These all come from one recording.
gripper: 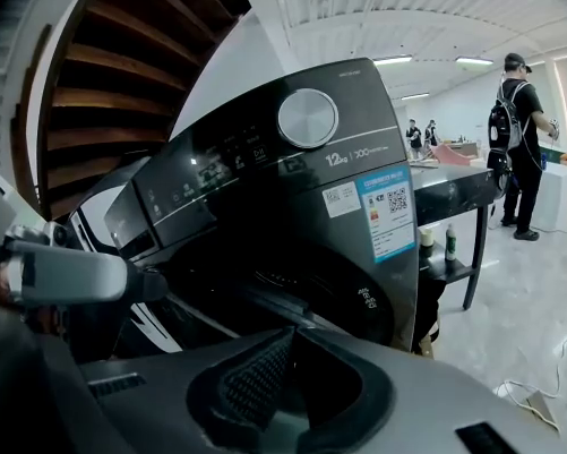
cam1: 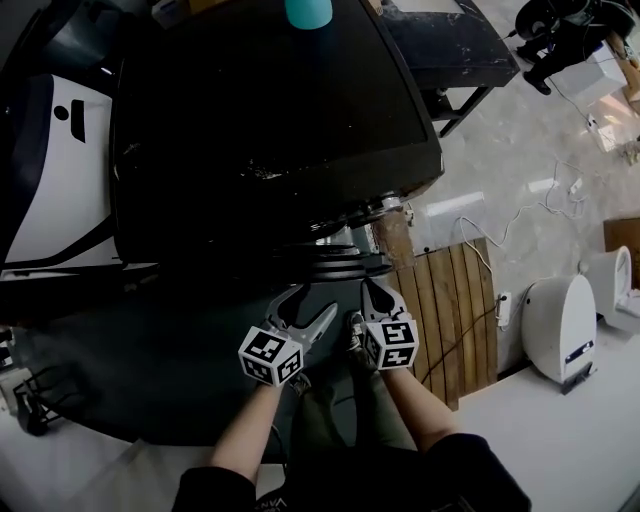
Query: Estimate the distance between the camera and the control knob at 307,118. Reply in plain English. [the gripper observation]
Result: 16.0 centimetres.
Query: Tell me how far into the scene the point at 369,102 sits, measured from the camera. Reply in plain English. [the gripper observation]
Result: About 15.7 centimetres.
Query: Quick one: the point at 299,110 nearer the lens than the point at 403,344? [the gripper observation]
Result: yes
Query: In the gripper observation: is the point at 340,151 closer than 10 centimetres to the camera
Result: no
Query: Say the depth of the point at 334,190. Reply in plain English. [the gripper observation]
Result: It's 19.0 centimetres away.
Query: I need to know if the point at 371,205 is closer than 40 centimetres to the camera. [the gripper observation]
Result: yes
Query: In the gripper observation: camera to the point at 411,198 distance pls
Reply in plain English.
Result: About 18.2 centimetres.
